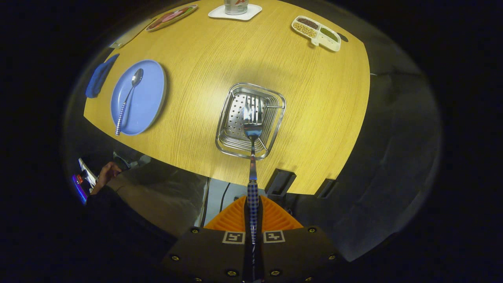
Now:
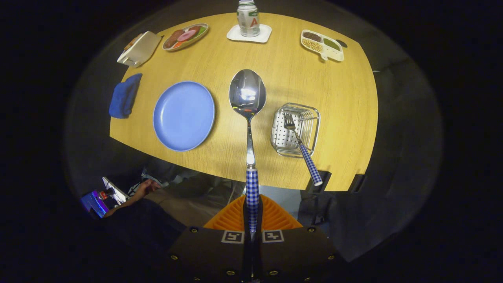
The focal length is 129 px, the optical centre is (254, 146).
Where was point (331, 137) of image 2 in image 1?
[302, 133]
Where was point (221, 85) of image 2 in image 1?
[181, 61]
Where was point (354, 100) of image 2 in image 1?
[339, 95]
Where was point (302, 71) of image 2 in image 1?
[282, 52]
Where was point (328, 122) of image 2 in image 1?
[301, 115]
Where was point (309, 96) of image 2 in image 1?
[282, 80]
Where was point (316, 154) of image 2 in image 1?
[281, 151]
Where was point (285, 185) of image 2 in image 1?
[240, 182]
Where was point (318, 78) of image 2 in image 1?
[300, 62]
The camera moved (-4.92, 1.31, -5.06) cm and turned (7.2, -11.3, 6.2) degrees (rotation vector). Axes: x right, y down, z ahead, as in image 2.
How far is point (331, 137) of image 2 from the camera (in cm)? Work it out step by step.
Match in image 1: (302, 133)
Lens distortion: too large to triangulate
Estimated depth ≈ 29.1 cm
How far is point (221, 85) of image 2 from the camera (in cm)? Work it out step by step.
Match in image 1: (181, 61)
Lens distortion: too large to triangulate
Estimated depth ≈ 27.8 cm
